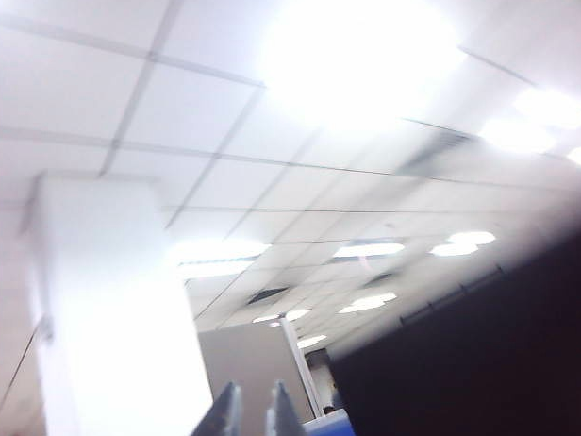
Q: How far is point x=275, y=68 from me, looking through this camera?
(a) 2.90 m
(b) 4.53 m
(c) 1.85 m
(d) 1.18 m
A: (c) 1.85 m
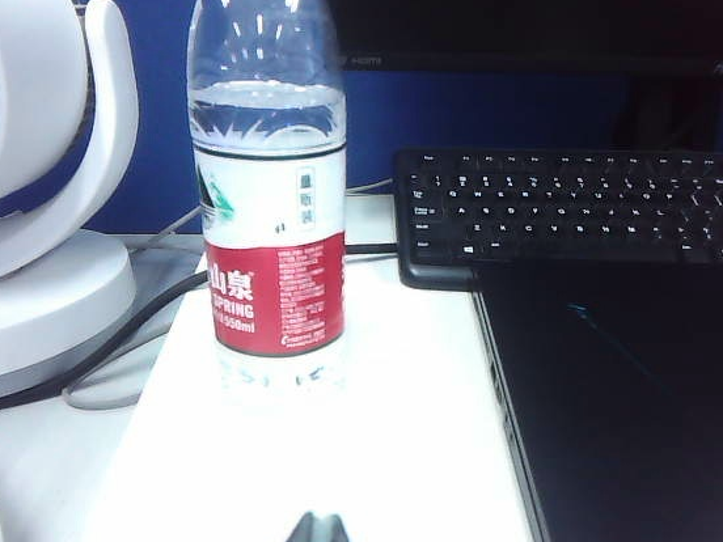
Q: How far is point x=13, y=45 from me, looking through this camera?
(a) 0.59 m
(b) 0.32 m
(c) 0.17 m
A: (b) 0.32 m
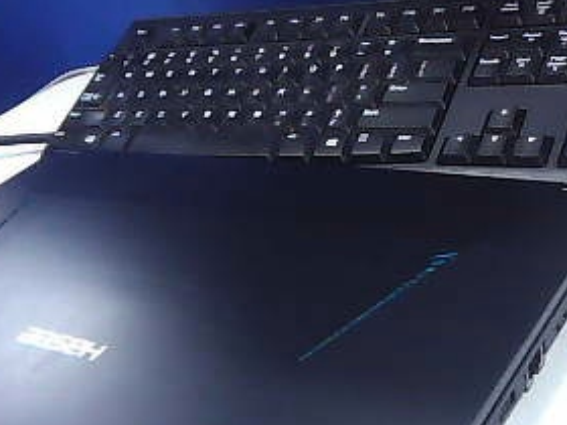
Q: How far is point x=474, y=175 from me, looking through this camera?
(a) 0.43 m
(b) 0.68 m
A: (a) 0.43 m
